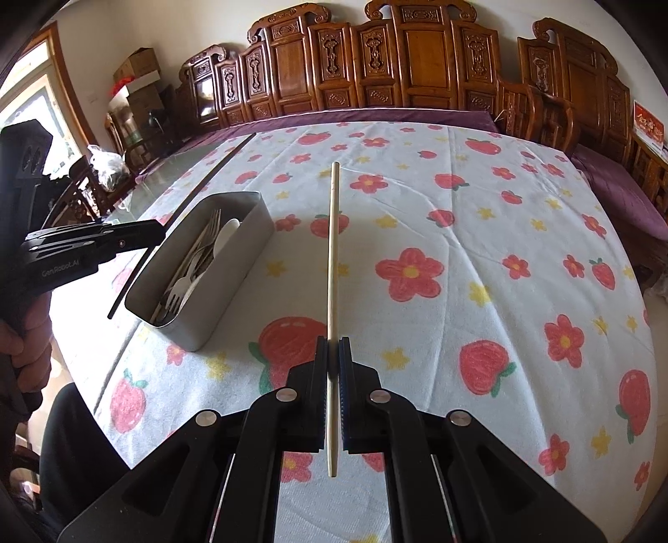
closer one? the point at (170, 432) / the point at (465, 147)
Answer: The point at (170, 432).
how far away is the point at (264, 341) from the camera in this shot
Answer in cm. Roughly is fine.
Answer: Approx. 23 centimeters.
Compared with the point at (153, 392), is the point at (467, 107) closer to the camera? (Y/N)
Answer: N.
